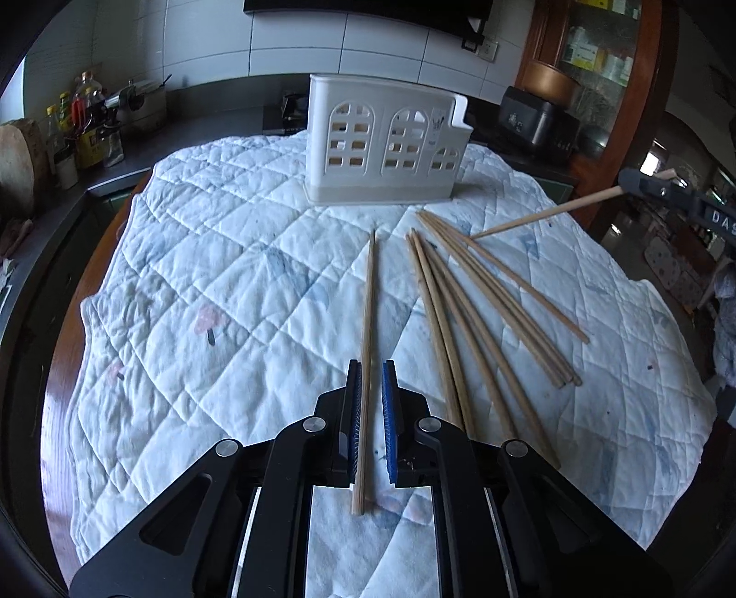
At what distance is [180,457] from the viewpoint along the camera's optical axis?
0.388ft

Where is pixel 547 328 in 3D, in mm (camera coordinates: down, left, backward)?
(29, -164, -227)

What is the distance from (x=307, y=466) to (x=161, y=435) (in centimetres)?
13.7

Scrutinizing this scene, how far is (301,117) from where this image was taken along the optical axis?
2.076 feet

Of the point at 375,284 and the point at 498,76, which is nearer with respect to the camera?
the point at 375,284

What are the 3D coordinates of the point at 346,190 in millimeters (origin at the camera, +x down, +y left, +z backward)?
(-118, 27, -297)

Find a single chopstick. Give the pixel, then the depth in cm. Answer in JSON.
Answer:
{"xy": [368, 299], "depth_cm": 21.6}

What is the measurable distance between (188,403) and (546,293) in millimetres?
332

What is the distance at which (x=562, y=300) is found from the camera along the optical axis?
0.26 m

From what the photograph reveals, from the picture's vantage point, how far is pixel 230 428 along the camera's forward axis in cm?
13.9

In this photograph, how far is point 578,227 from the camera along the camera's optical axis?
413 millimetres

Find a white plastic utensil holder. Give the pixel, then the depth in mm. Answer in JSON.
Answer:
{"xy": [387, 143], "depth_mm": 264}

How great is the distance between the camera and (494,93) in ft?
3.23

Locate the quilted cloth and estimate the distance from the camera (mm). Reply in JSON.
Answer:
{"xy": [207, 258], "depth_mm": 227}

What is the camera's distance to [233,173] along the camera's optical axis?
34.4cm

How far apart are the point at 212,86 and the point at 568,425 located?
3.862 feet

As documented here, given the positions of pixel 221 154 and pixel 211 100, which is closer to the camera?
pixel 221 154

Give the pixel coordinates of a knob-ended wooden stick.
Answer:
(543, 214)

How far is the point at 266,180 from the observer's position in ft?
1.09

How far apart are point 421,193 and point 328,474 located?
0.33 metres

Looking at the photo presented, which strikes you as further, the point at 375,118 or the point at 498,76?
the point at 498,76
